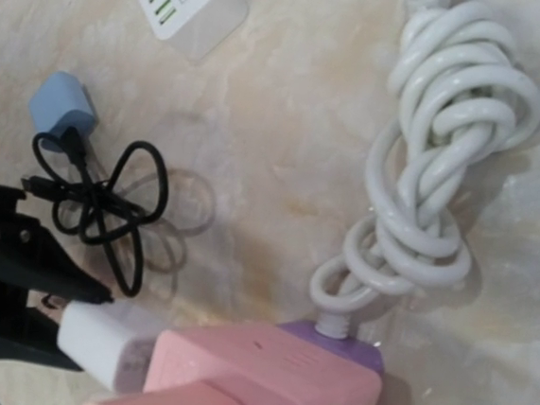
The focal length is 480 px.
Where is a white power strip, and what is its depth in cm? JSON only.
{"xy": [192, 14], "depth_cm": 25.5}
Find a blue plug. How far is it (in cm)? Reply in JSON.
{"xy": [60, 106], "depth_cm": 31.8}
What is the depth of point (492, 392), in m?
0.172
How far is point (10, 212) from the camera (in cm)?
25.1
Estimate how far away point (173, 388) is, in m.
0.128
